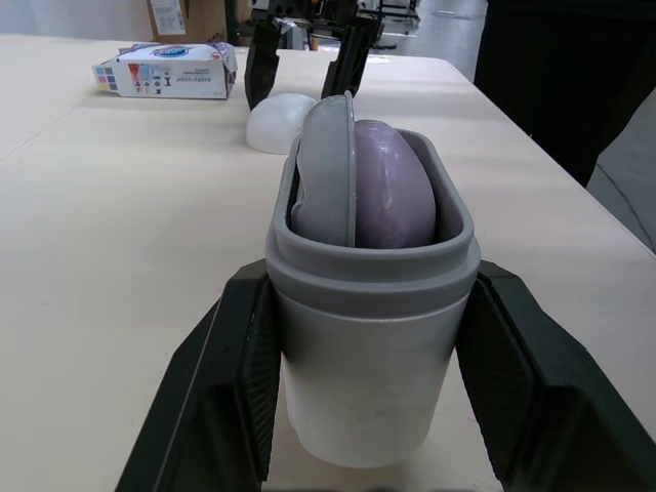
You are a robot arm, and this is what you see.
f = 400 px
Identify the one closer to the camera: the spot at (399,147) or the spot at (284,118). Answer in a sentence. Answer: Comparing the spot at (399,147) and the spot at (284,118), the smaller distance from the camera belongs to the spot at (399,147).
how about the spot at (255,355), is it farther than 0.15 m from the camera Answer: nope
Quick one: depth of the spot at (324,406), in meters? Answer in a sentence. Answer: In this image, the depth of the spot at (324,406) is roughly 0.087 m.
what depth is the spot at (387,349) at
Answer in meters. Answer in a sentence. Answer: From the lens, the spot at (387,349) is about 0.074 m away.
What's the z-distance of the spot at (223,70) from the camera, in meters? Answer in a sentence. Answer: From the viewpoint of this photo, the spot at (223,70) is 0.390 m away.
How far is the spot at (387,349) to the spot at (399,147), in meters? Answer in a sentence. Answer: The 3D distance between the spot at (387,349) and the spot at (399,147) comes to 0.041 m.
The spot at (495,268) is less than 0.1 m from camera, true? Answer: yep
